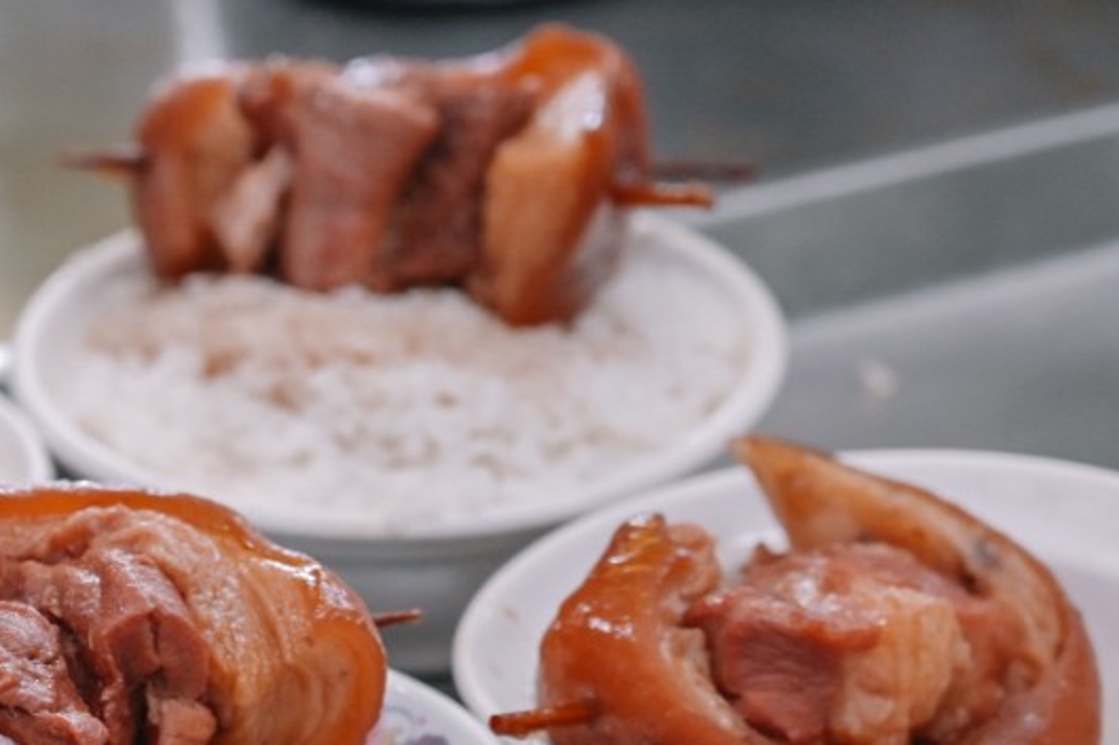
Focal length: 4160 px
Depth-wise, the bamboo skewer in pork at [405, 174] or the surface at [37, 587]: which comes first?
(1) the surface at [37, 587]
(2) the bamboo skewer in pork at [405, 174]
1
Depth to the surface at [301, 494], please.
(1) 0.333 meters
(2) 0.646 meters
2
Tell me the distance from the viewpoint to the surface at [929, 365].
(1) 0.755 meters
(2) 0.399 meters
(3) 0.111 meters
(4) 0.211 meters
1
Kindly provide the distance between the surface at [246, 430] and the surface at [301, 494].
0.020 meters.
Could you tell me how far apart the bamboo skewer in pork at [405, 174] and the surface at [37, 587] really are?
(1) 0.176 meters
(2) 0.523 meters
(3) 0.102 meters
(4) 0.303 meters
1
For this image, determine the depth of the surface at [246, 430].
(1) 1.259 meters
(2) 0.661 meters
2
